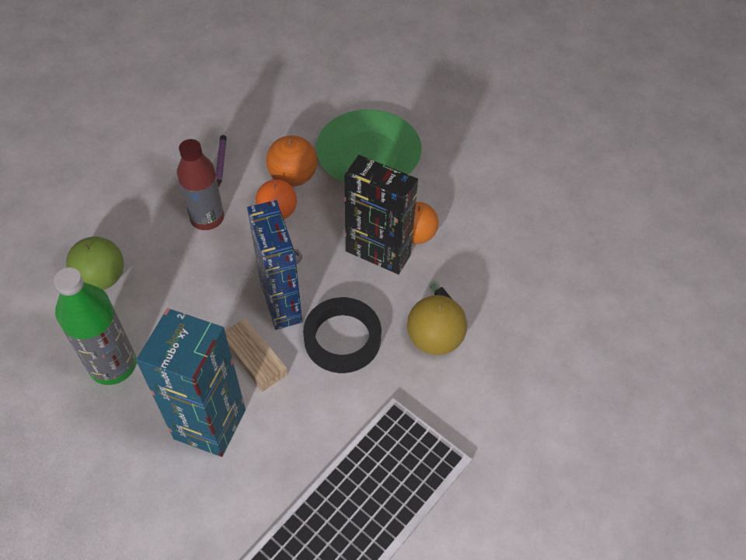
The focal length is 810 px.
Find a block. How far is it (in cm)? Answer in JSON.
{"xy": [255, 355], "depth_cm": 108.0}
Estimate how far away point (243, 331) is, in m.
1.100
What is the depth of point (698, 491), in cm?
100.9
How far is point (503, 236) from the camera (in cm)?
122.5
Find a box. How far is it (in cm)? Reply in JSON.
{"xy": [379, 213], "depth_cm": 108.8}
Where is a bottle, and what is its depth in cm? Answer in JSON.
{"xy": [93, 328], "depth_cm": 96.2}
